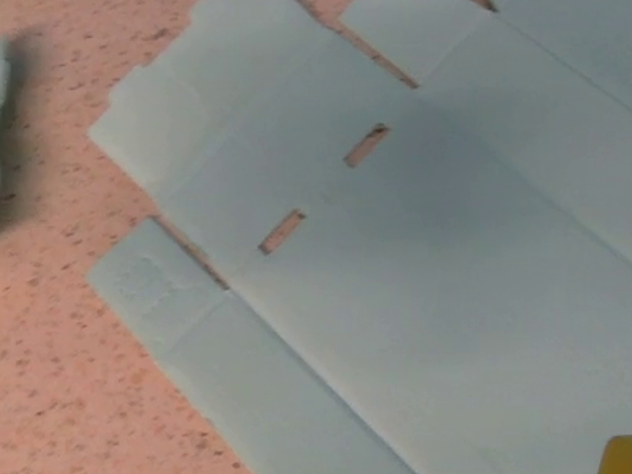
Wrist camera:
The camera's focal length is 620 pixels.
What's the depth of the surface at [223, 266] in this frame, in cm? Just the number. 23.0
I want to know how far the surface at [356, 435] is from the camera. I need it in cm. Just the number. 21.0
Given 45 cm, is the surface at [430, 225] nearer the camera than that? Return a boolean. true
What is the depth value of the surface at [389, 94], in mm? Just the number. 238
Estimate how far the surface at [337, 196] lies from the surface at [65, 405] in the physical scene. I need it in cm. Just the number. 12.8
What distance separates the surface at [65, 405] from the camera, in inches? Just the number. 8.9
